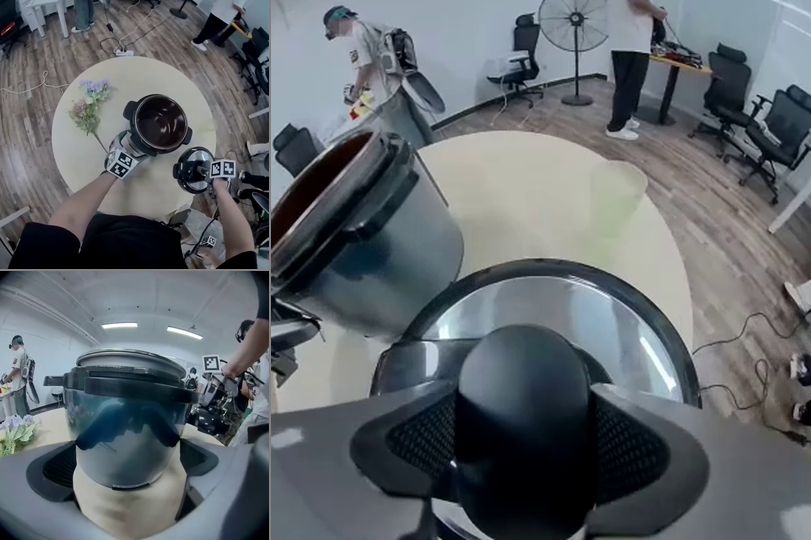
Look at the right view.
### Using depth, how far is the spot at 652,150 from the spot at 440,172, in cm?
200.8

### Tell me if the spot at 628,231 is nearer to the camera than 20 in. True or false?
true

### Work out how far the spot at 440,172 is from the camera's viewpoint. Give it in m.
0.500

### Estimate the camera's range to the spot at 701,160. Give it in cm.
165.4

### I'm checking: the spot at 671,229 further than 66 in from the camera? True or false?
false

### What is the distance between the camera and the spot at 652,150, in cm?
171.5

